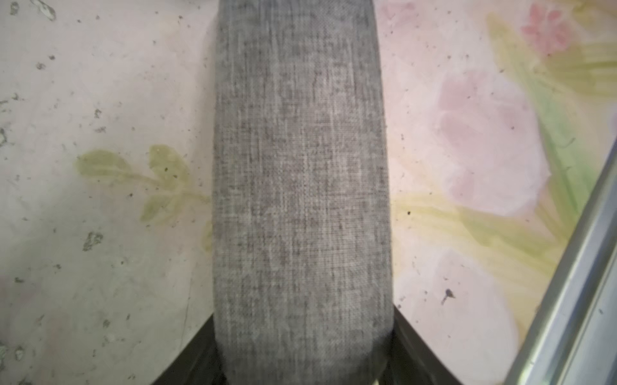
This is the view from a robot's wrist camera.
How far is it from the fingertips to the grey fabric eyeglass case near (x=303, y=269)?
1.6 in

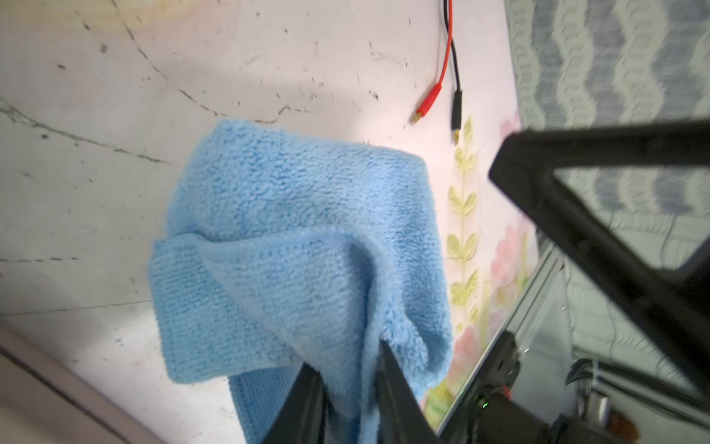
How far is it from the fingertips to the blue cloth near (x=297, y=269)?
1.7 in

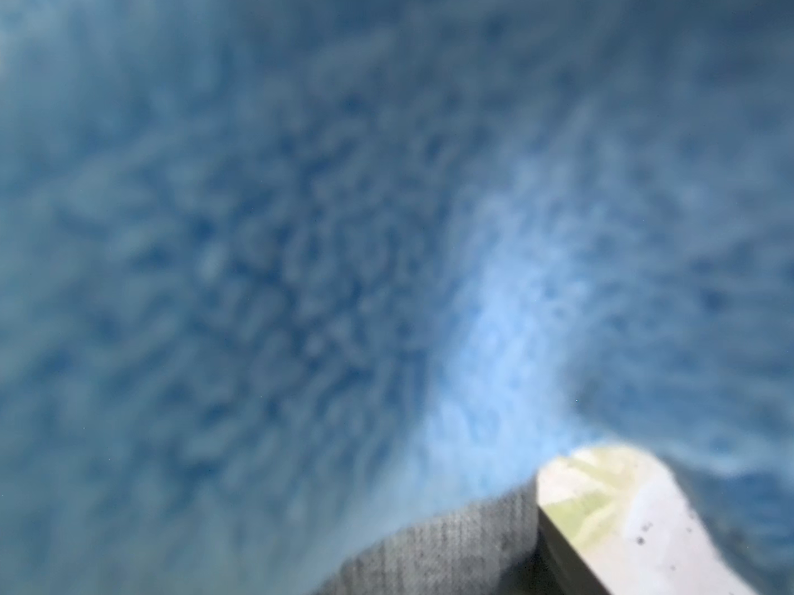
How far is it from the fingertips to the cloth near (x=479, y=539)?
1.5 in

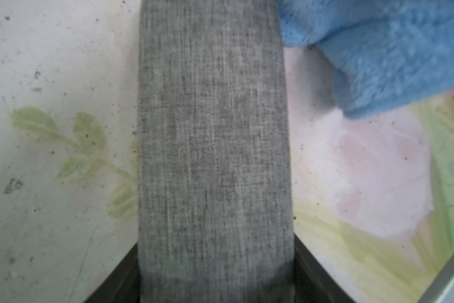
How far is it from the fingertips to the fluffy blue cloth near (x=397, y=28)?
4.3 in

